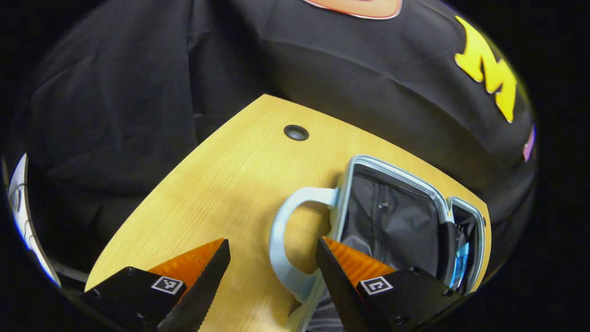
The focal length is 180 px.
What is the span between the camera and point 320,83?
0.384 m

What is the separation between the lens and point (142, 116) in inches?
12.04

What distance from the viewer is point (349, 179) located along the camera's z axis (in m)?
0.208

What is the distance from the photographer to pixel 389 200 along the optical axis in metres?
0.242

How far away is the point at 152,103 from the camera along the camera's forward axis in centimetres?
31.4

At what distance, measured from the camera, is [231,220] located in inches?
7.73

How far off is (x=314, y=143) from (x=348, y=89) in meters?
0.187

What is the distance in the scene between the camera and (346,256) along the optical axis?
10.7 cm

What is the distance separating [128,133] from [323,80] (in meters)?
0.511

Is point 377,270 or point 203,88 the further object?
point 203,88

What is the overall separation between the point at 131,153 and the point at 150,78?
0.236 m

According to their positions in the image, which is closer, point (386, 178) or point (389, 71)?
point (386, 178)

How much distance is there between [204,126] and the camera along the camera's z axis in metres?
0.512

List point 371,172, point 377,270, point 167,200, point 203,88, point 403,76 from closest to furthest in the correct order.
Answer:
point 377,270, point 167,200, point 371,172, point 403,76, point 203,88

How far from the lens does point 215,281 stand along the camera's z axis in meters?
0.089

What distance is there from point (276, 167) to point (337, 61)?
306 mm

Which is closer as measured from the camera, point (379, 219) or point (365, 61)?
point (379, 219)

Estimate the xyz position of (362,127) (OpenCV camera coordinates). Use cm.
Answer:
(18.1, -11.5, 43.7)

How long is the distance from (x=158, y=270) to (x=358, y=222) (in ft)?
0.682

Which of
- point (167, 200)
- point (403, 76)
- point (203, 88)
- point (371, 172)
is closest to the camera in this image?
point (167, 200)

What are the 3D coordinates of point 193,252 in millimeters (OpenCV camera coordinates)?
(-71, 71, 98)

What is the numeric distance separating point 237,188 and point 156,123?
0.358m

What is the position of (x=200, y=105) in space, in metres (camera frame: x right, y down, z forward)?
(-0.283, -0.213, 0.459)
